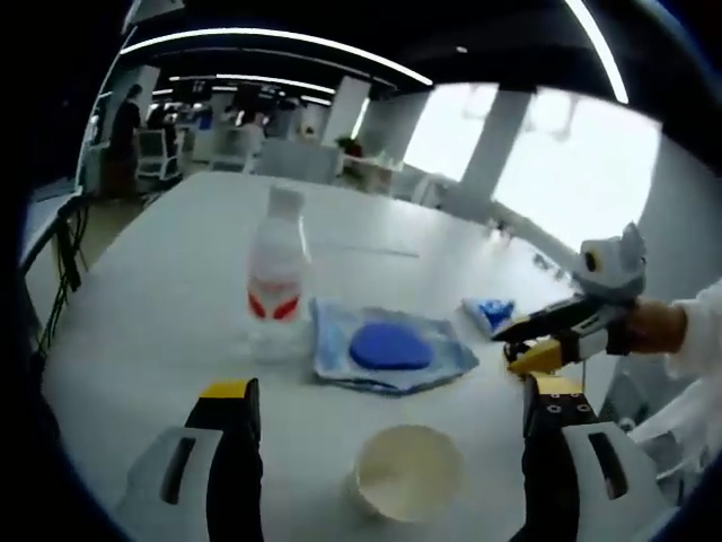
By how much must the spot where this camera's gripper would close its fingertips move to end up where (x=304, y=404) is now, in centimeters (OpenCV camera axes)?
(-7.5, 7.3, 7.6)

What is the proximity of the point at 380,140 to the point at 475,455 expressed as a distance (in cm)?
554.2

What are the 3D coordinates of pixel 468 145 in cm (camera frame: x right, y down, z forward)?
(120.5, -189.1, 289.2)

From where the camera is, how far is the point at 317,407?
20.4 cm

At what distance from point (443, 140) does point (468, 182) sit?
99.0 centimetres

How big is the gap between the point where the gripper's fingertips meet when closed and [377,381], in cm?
13.7

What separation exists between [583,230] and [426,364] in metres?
2.423

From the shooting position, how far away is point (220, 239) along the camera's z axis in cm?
37.7

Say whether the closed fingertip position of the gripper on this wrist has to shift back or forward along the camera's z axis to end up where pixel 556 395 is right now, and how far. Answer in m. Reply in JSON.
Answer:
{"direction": "back", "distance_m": 0.051}

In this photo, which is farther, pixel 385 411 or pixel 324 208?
pixel 324 208

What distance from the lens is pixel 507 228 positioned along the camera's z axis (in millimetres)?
1267

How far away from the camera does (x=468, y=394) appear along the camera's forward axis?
275mm

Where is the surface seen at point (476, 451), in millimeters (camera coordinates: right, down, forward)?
(103, 193, 201)

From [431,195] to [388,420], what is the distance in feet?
9.975

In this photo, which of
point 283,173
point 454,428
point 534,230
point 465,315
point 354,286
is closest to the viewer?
point 454,428

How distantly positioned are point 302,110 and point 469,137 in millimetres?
2274

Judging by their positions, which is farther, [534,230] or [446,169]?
[446,169]

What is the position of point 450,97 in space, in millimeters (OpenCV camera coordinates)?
(1118, -3028, 3083)

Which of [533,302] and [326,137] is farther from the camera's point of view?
[326,137]

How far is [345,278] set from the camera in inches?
16.38

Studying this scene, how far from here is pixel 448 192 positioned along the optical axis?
289.4 centimetres

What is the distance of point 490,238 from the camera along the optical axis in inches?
47.25

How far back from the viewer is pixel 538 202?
6.930ft

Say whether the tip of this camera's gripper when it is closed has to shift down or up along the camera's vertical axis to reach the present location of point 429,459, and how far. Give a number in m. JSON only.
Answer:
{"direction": "down", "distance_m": 0.075}

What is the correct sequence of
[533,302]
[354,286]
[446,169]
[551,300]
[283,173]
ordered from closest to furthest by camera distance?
1. [354,286]
2. [533,302]
3. [551,300]
4. [283,173]
5. [446,169]

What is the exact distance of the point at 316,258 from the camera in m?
0.441

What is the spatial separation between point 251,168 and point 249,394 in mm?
2503
